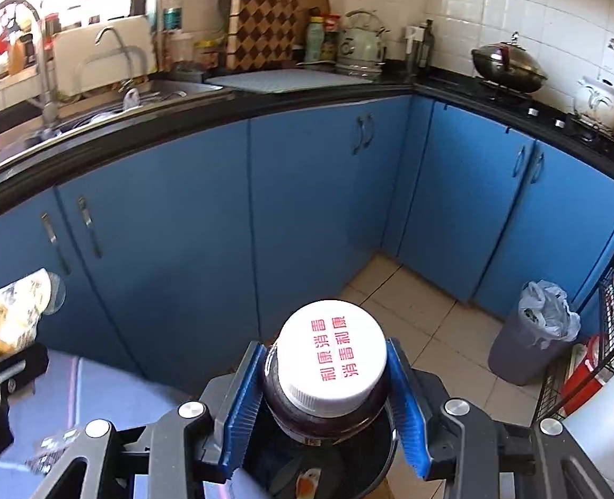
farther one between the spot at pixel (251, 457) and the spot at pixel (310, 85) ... The spot at pixel (310, 85).
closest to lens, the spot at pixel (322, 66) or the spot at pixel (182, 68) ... The spot at pixel (182, 68).
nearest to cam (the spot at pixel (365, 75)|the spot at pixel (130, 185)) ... The spot at pixel (130, 185).
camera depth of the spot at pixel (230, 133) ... 572 millimeters.
